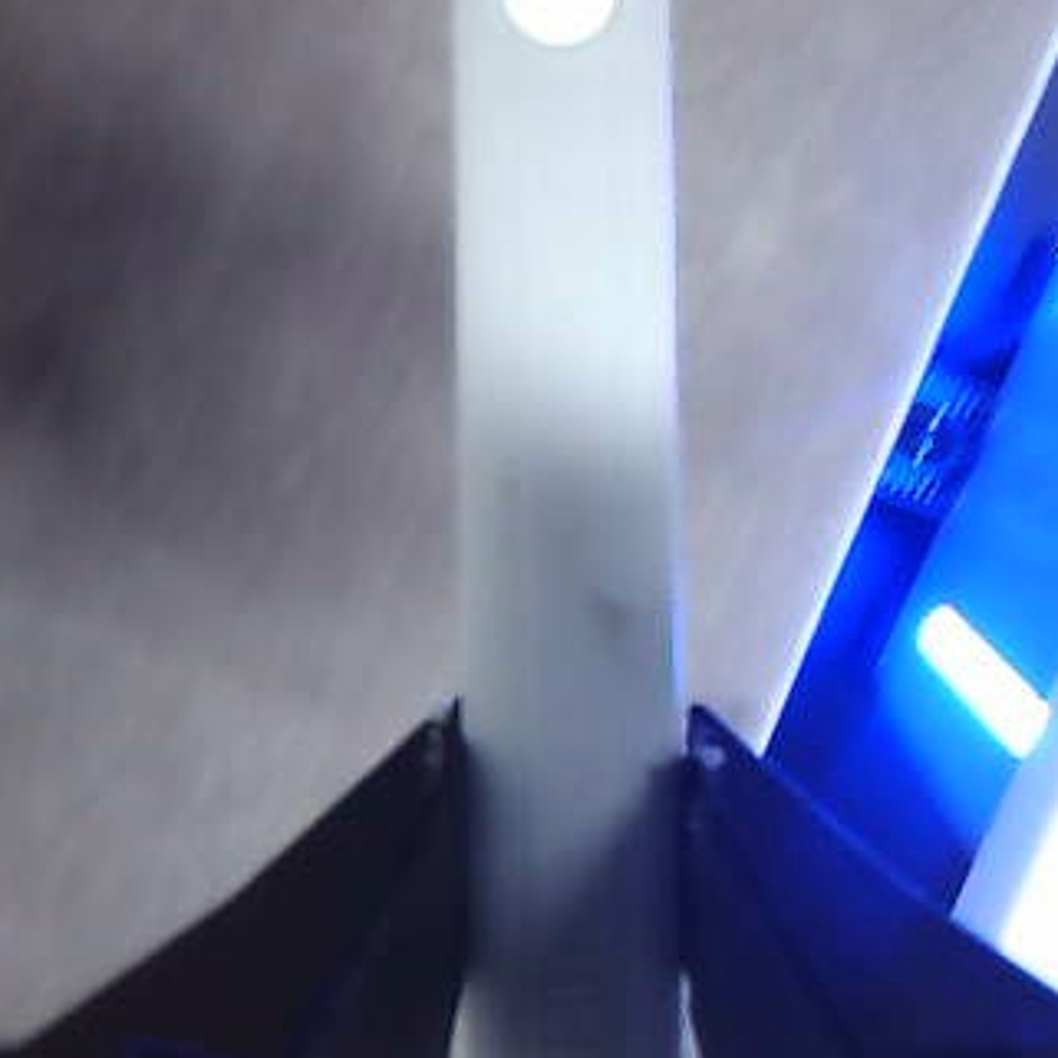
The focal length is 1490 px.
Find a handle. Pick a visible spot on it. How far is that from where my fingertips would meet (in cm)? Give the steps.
Where the fingertips would meet: pixel (571, 759), depth ≈ 13.3 cm
Handle: pixel (565, 324), depth ≈ 11.4 cm
Forward = object depth − fingertip depth = 11.4 − 13.3 = -1.9 cm
Right of the fingertips ≈ 0.0 cm
Down from the fingertips ≈ -3.7 cm
Straight-line distance = √(forward² + right² + down²) = √((-1.9)² + 0.0² + (-3.7)²) = 4.2 cm
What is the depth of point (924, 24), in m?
0.244
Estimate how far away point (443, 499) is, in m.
0.245
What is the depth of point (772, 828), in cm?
10.6
